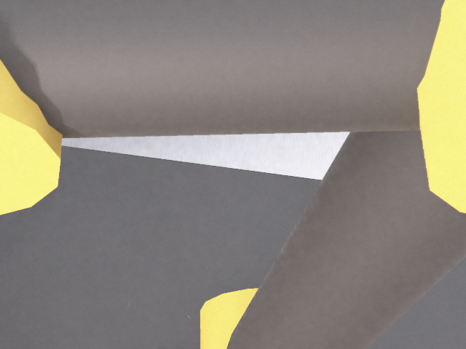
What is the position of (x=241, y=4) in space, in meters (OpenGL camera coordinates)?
(0.003, 0.057, -0.290)

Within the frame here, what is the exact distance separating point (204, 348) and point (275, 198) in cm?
23.1

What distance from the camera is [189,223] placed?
2.918 ft

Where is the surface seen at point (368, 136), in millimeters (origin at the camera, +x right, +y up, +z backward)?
(58, 16, -371)

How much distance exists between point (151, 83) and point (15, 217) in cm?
62.4

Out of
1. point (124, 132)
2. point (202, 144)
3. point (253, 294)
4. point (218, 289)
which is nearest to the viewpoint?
point (124, 132)

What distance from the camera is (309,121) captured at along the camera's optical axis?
31.0 cm

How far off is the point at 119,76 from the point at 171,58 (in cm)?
2.1

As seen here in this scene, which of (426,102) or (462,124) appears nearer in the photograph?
(462,124)

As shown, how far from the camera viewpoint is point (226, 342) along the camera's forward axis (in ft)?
2.265

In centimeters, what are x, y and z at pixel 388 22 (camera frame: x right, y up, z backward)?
(5.0, 4.9, -27.8)

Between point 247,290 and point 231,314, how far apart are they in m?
0.023

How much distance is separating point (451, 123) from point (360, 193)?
12.9 centimetres

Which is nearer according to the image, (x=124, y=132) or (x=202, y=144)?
(x=124, y=132)

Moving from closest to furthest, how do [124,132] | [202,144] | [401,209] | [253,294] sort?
[124,132]
[401,209]
[253,294]
[202,144]

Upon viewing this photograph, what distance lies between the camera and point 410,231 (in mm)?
378

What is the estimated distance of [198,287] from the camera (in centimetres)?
85.7

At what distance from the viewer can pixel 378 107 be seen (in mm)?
296

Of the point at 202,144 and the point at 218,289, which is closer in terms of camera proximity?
the point at 218,289

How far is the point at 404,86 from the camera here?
11.29 inches

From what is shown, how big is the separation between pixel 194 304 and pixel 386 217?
493 millimetres

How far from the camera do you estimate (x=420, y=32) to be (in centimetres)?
27.6

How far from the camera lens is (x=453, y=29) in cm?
26.7
